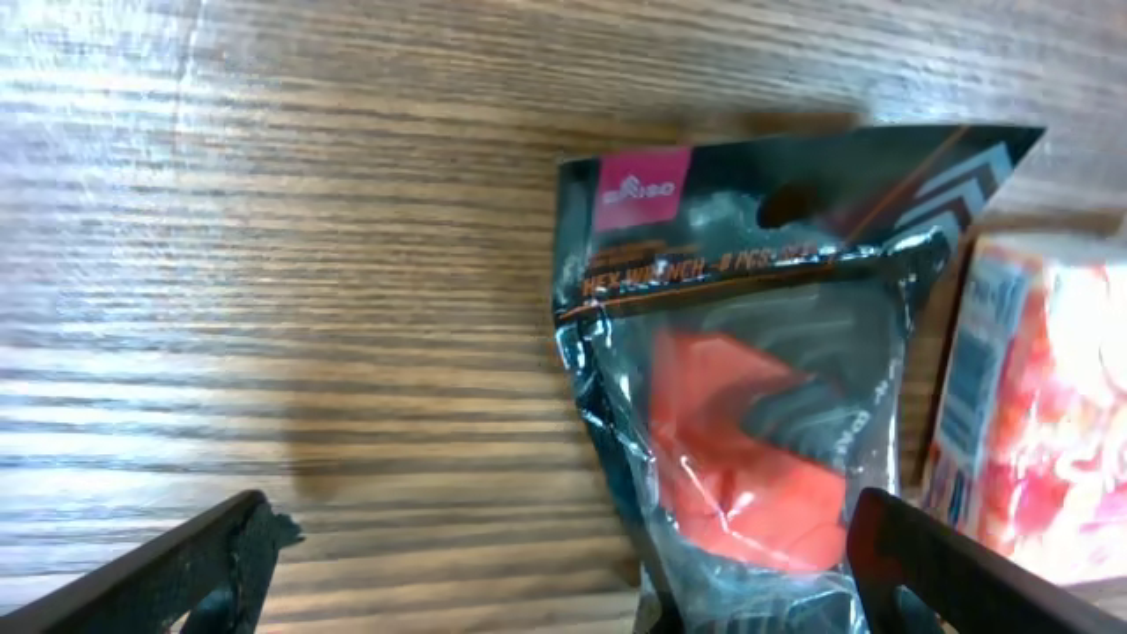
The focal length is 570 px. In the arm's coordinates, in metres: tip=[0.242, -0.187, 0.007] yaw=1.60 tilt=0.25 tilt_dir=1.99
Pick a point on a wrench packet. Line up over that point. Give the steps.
Wrench packet: pixel (752, 252)
Spot straight below the gripper: (535, 451)
Error right in the picture ≈ 0.035 m
Error up in the picture ≈ 0.041 m
Picture right, in the arm's axes = (cos(yaw), sin(yaw)) = (cos(1.60), sin(1.60)) = (-0.029, 1.000)
Picture up, in the arm's axes = (-sin(yaw), cos(yaw)) = (-1.000, -0.029)
Move = error right × picture right + error up × picture up = 0.035 × (-0.029, 1.000) + 0.041 × (-1.000, -0.029) = (-0.042, 0.034) m
Goal = tip + move = (0.242, -0.187) + (-0.042, 0.034) = (0.200, -0.153) m
Length of the move = √((-0.042)² + 0.034²) = 0.054 m
Lined up already (within 0.02 m)? 0.054 ≥ 0.02, so no
